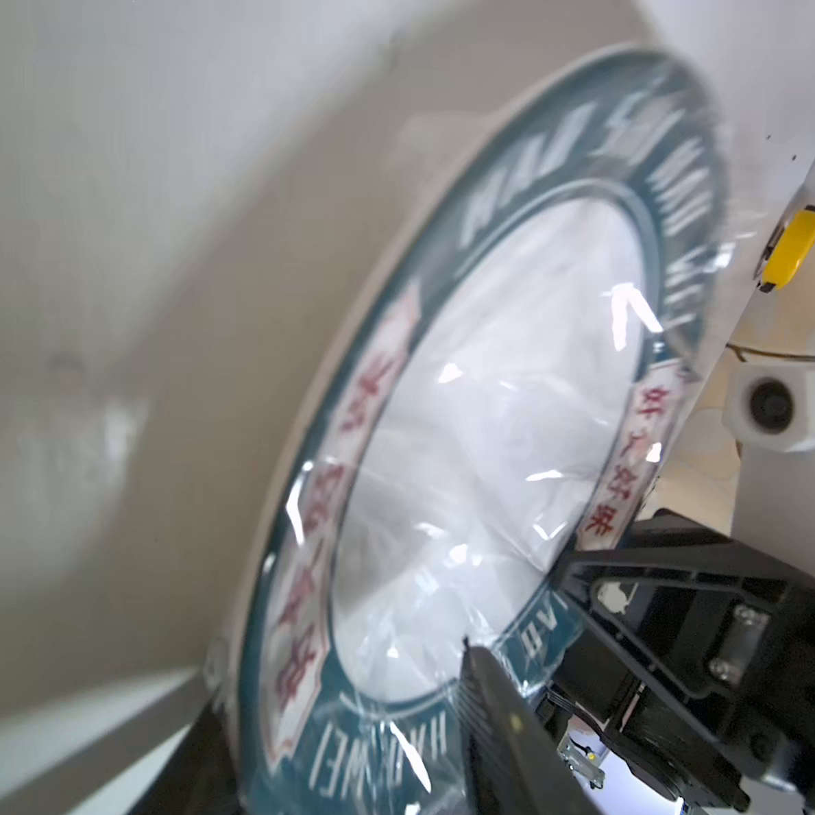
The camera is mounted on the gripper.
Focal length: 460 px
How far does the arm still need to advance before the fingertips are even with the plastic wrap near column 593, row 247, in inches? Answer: 1.3
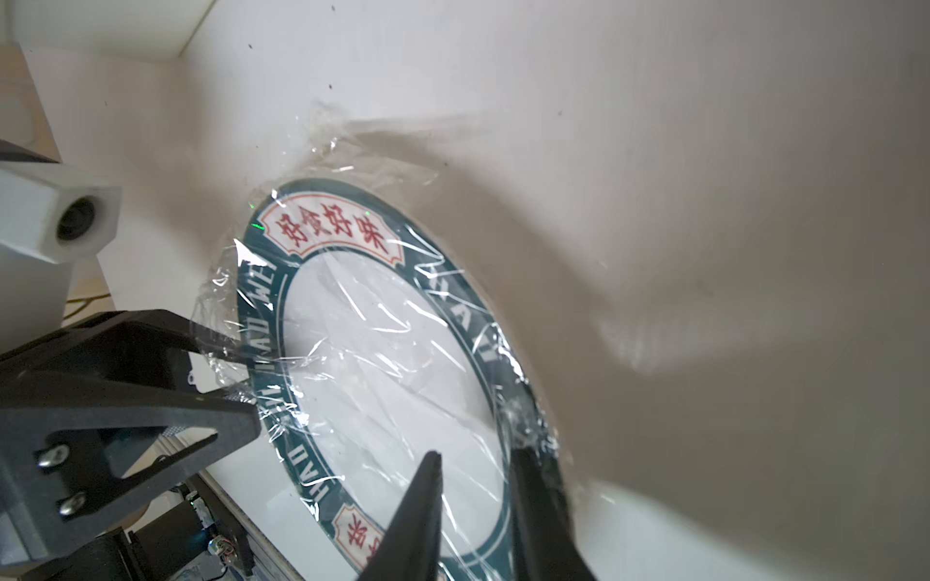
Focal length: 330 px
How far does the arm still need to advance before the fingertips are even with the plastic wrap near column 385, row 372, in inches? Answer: 1.4
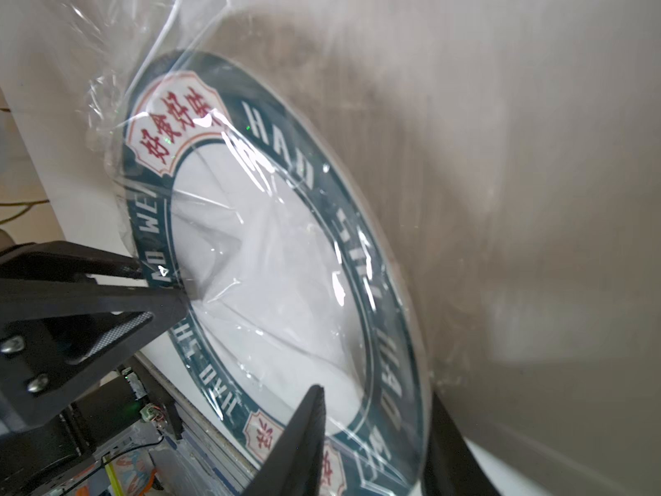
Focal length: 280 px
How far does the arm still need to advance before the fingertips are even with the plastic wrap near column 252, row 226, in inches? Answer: 1.4
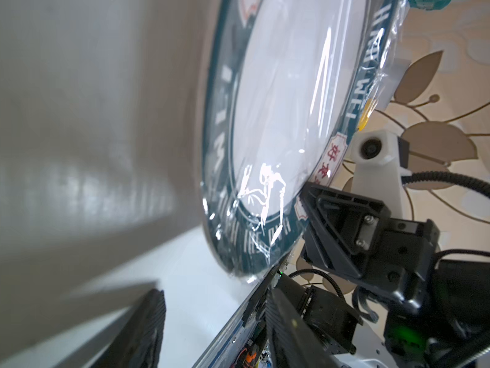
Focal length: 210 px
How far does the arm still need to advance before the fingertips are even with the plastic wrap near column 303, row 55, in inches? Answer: 1.8
